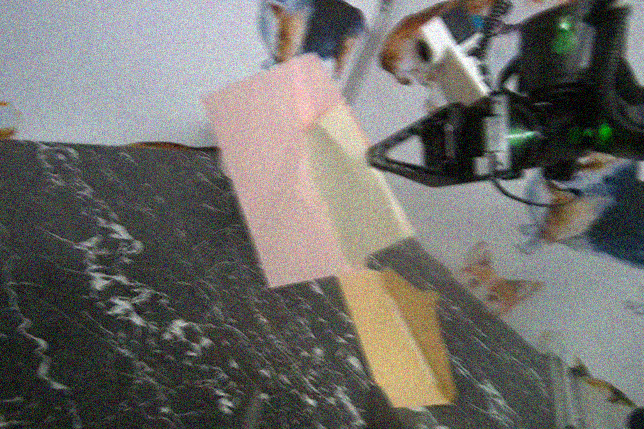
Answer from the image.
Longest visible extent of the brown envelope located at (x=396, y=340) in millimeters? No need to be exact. Around 206 mm
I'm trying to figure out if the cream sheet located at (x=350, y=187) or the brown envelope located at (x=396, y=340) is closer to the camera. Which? The cream sheet
